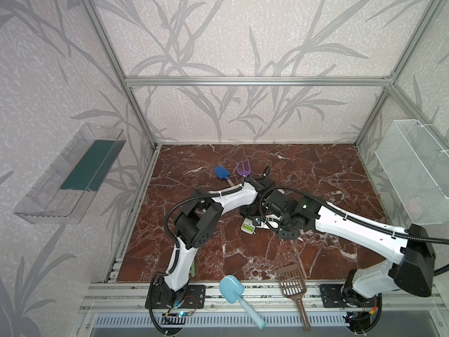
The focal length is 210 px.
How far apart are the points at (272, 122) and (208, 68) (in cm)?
44.1
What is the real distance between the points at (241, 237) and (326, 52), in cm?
85.8
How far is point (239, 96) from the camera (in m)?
1.064
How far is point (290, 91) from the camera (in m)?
1.044
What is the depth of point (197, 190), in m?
0.562
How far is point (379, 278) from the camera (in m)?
0.538
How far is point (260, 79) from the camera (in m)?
0.987
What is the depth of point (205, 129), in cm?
122.2
